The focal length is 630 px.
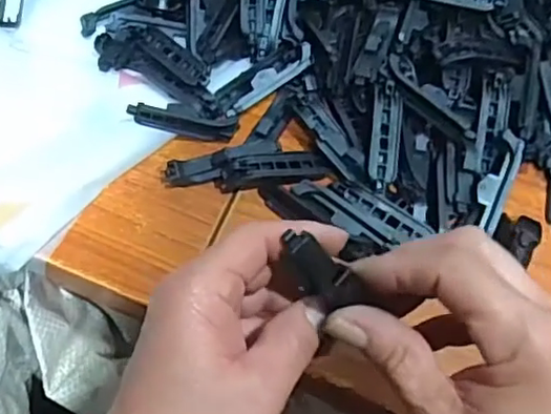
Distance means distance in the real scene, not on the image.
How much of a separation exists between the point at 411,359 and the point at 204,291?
8.7 centimetres

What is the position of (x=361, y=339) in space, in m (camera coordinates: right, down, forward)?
(0.034, 0.055, 0.273)

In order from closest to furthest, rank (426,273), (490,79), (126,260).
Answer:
1. (426,273)
2. (126,260)
3. (490,79)

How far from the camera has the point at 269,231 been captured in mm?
280

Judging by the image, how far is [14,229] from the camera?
377 millimetres

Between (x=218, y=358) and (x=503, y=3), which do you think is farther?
(x=503, y=3)

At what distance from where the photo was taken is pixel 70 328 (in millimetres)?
471

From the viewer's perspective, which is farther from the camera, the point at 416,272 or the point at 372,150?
the point at 372,150

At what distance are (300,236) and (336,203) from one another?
13.0 centimetres

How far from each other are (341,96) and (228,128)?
0.265 feet

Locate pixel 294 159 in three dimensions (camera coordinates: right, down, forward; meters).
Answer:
(0.011, -0.032, 0.421)

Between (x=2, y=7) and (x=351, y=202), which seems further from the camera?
(x=2, y=7)

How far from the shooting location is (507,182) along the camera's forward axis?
16.02 inches

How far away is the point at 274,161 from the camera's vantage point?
416 mm

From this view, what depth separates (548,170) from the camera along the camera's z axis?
0.447m

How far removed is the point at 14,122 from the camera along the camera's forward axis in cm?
41.7

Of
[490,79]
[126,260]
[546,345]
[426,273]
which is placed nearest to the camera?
[546,345]

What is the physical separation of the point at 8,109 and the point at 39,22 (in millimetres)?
84

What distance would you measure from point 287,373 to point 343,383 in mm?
108

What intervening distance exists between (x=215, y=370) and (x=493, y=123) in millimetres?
271

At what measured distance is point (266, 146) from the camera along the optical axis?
423mm

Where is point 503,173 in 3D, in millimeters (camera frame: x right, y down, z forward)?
(136, -21, 408)

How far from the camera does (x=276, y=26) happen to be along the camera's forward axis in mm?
449
